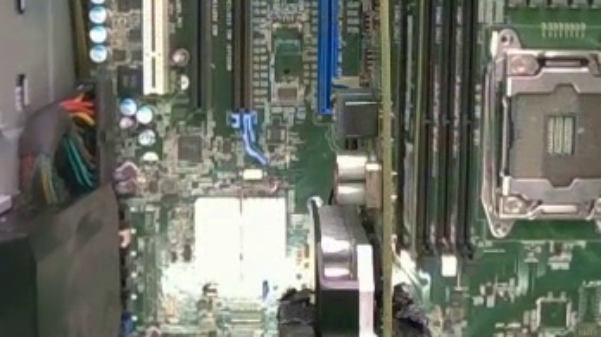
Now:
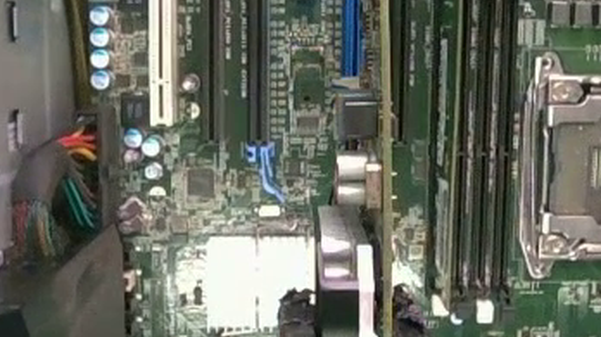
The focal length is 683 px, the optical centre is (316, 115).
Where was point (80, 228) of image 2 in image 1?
[80, 186]
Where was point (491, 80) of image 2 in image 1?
[454, 54]
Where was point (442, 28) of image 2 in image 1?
[408, 6]
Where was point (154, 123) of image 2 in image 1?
[147, 92]
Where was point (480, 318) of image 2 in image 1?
[445, 272]
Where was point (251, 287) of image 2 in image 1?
[235, 245]
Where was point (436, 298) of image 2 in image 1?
[403, 252]
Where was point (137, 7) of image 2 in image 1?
out of view
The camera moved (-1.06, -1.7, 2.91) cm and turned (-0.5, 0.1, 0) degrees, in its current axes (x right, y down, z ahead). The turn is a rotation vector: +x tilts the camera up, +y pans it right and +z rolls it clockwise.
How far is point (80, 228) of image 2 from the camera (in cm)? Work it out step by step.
In image 1: (80, 186)
Lens distortion: small
Without the rotation = (80, 186) rotated by (0.5, -0.1, 0) degrees = (79, 180)
Shift in y = 180 - 228 = -48 px
Pixels from centre = 180 - 115 = 65 px
Depth = (focal length · move down - pixels from centre · move ahead) / shift = (683 · (-1.7) - 65 · 2.91) / (-48) = (-1161.1 - 189.15) / (-48) = -1350.25 / (-48) = 28.1 cm
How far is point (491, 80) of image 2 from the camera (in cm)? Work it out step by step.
In image 1: (454, 54)
Lens distortion: small
Without the rotation = (454, 54) rotated by (0.5, -0.1, 0) degrees = (453, 48)
Shift in x = 453 - 491 = -38 px
Pixels from centre = 453 - 316 = 137 px
Depth = (focal length · move right - pixels from centre · move ahead) / shift = (683 · (-1.06) - 137 · 2.91) / (-38) = (-723.98 - 398.67) / (-38) = -1122.65 / (-38) = 29.5 cm
